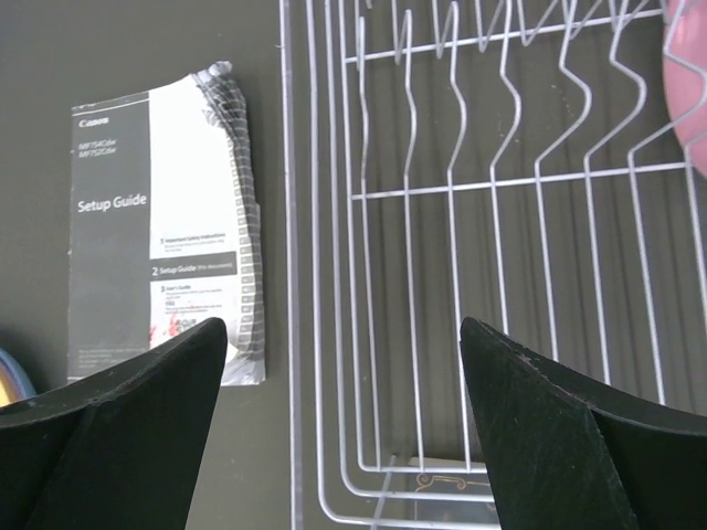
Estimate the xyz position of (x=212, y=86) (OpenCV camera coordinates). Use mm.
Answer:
(-111, -144, 340)

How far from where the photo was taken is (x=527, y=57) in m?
0.317

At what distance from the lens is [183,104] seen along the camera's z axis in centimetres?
36.5

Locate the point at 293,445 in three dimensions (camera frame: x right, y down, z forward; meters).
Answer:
(-0.046, 0.135, 0.329)

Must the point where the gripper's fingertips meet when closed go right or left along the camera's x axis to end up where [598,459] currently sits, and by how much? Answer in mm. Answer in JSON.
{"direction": "right", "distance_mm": 43}

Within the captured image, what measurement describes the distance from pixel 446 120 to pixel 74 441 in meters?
0.316

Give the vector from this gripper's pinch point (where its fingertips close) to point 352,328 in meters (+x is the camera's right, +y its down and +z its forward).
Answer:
(0.003, 0.025, 0.180)

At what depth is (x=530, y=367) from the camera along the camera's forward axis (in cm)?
9.9

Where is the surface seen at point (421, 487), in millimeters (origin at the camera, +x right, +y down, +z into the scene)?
(47, 150, 294)

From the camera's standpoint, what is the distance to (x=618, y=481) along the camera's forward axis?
6.3cm

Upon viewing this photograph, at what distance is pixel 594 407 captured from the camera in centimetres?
7.5

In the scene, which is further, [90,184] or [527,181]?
[90,184]

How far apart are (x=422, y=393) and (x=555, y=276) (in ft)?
0.408

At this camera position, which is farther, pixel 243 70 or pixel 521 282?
pixel 243 70

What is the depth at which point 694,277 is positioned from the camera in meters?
0.281

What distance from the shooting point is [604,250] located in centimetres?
29.4

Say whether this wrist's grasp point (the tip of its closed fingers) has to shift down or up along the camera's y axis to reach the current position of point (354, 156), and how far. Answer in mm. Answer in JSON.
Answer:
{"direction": "up", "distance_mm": 109}

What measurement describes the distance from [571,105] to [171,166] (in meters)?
0.318

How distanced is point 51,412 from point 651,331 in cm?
32.5

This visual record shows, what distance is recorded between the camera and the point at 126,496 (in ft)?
0.270

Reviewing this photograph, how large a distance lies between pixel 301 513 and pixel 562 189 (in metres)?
0.306

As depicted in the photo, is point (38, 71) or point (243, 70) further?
point (38, 71)

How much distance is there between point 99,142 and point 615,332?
0.450 meters

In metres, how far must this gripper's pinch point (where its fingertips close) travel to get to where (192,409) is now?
0.055

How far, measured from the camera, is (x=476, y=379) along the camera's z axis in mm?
132

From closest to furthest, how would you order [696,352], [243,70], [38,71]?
[696,352] → [243,70] → [38,71]

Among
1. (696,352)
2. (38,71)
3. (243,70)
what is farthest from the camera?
(38,71)
